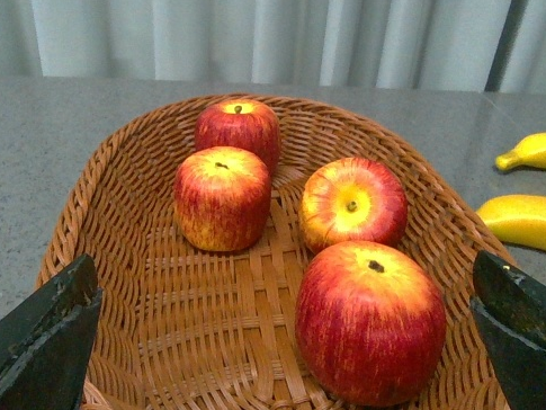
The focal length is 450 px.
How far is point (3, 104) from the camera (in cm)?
57.2
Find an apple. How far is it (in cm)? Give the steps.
Pixel: (369, 327)
Endpoints: (370, 242), (370, 406)
Size in pixels = 406 - 242 = 164 px
Real size ≈ 7.3 cm
Depth = focal length · real size / size in pixels = 450 · 7.3 / 164 = 20.0 cm
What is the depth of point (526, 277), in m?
0.088
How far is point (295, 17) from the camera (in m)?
0.633
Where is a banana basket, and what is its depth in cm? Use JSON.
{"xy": [195, 349], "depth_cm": 24.1}
